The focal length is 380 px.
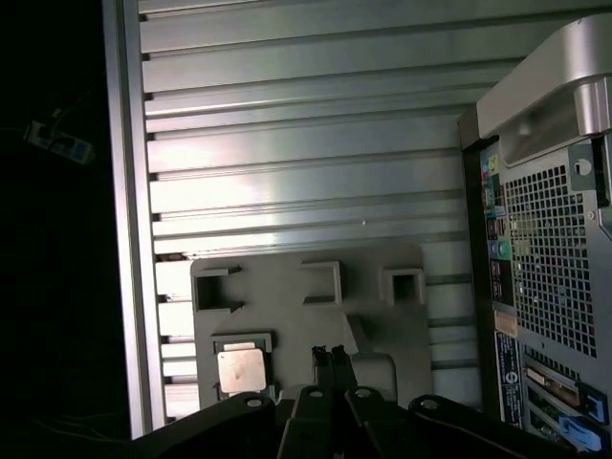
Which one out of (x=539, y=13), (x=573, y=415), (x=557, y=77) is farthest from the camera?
(x=539, y=13)

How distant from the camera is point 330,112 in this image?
0.357 metres

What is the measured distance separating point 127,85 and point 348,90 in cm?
21.7

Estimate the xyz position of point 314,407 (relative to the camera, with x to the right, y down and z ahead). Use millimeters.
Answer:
(3, 47, 105)

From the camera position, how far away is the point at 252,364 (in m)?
0.340

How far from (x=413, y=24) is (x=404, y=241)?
20.3cm

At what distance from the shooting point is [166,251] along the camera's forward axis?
36.8cm

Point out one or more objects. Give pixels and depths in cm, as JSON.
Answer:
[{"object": "cpu", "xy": [241, 369], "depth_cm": 34.0}, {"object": "grey fixture plate", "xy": [278, 326], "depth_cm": 35.2}]

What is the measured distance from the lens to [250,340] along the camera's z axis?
342 mm

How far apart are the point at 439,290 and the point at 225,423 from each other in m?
0.291

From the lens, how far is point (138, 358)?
1.202 ft

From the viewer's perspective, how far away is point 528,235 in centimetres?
26.4

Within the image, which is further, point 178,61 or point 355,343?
point 178,61

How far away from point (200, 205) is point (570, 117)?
29.5 cm

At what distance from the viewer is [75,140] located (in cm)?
121.1

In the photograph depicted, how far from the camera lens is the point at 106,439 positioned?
1215 mm

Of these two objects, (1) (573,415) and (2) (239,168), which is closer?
(1) (573,415)

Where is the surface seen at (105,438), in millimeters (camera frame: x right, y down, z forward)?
(-644, 654, 1215)
